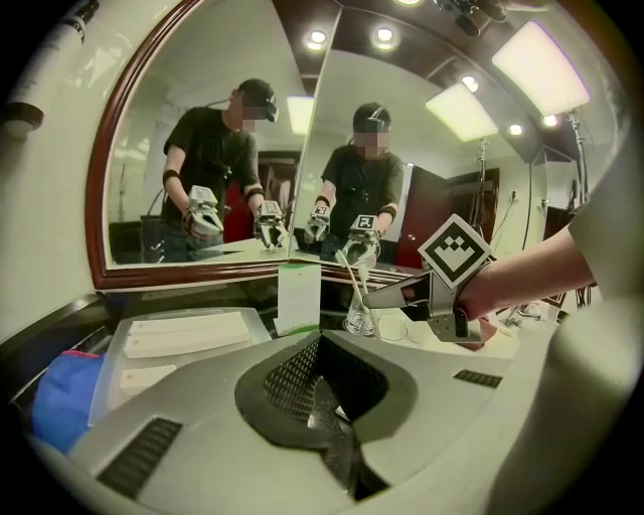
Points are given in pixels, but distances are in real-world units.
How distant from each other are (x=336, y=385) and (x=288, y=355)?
43mm

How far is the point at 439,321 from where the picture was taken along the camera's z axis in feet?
0.525

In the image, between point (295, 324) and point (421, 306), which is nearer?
point (421, 306)

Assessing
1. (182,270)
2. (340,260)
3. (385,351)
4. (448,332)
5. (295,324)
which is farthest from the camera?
(340,260)

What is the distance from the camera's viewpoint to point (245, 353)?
70mm

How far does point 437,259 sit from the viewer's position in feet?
0.505

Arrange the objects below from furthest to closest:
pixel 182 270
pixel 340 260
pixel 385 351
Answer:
pixel 340 260 → pixel 182 270 → pixel 385 351

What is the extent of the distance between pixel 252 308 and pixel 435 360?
32.1 centimetres

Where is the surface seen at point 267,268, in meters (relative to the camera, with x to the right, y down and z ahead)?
(-0.111, 0.029, 0.319)

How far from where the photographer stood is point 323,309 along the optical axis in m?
0.393

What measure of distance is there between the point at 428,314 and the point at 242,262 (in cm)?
33.3

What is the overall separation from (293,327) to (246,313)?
9.9cm

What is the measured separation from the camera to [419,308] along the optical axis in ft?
0.631

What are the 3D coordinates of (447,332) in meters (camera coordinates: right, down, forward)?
(0.170, 0.103, 0.151)

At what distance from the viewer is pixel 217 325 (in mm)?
207

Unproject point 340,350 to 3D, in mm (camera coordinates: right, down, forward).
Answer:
(13, 57, 81)

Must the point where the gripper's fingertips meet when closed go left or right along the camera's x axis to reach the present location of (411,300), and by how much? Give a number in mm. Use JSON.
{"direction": "right", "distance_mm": 122}

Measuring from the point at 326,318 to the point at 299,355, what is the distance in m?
0.310

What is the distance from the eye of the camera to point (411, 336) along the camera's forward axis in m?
0.319

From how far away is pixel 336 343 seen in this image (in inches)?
3.34

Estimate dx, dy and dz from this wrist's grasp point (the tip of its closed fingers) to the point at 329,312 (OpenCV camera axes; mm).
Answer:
(22, 101, 280)

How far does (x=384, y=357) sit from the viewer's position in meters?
0.065

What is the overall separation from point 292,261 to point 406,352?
0.314 metres

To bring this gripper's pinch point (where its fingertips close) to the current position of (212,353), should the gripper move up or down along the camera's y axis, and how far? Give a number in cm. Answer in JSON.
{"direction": "down", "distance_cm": 8.1}

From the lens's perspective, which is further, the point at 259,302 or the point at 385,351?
the point at 259,302

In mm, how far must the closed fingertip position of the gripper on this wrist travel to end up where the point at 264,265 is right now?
242

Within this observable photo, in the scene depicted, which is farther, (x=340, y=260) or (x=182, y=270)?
(x=340, y=260)
